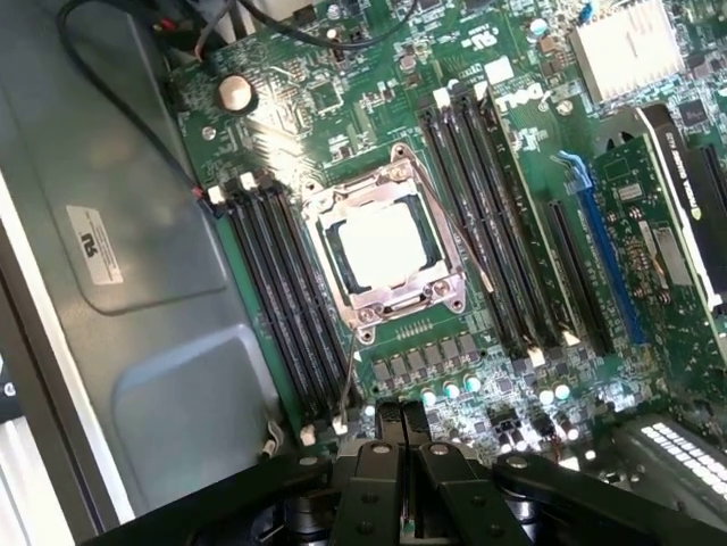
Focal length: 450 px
Distance, the surface at (483, 90) to the cpu @ (382, 245)? Round it.
Answer: 10 centimeters
Distance, the socket @ (398, 309) to the motherboard @ (500, 374)? Round it.
Answer: 7 centimeters
Distance, the surface at (318, 438) to the surface at (529, 121)? Round it.
Answer: 22 centimeters
Distance, the surface at (445, 247) to the surface at (31, 220)? Round it.
Answer: 19 centimeters
